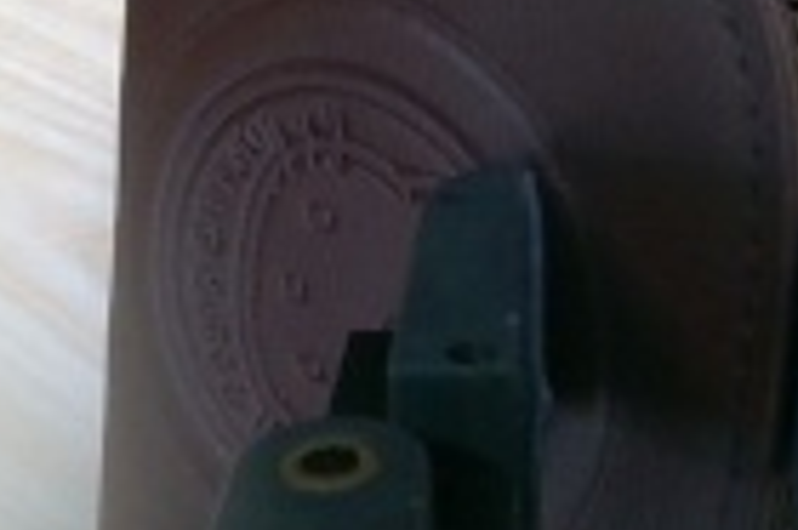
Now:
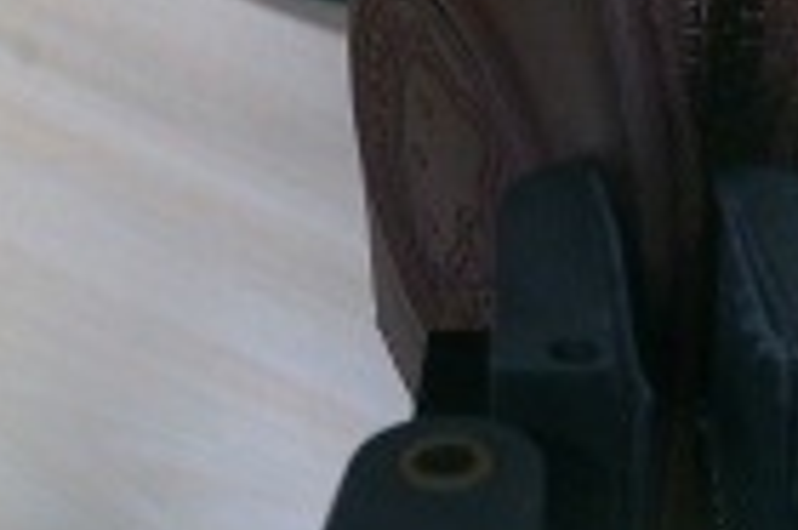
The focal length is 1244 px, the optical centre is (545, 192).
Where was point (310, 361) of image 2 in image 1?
hidden
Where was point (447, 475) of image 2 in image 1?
on the gripper
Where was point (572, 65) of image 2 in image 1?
moved
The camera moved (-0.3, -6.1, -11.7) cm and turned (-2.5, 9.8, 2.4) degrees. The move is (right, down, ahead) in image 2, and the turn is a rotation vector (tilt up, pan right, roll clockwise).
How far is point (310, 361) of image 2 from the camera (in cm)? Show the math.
In image 1: hidden, so can't triangulate
Estimated depth: about 27.5 cm
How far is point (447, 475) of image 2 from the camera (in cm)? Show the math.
In image 1: it moves with the camera, so can't triangulate
Estimated depth: about 7.3 cm
